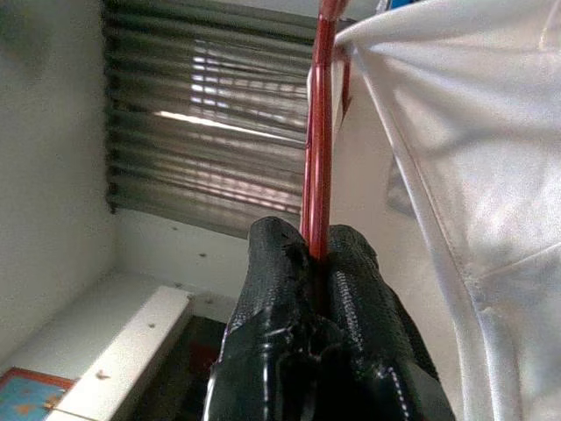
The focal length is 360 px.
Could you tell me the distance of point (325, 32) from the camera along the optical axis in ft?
0.298

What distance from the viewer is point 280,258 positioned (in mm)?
72

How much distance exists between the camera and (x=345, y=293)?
66 mm

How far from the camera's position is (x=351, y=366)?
0.059 meters

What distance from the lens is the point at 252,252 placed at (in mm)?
77

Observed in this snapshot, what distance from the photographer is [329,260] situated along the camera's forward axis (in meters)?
0.077

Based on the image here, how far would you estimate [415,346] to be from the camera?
0.203 ft

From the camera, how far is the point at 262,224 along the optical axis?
0.282ft
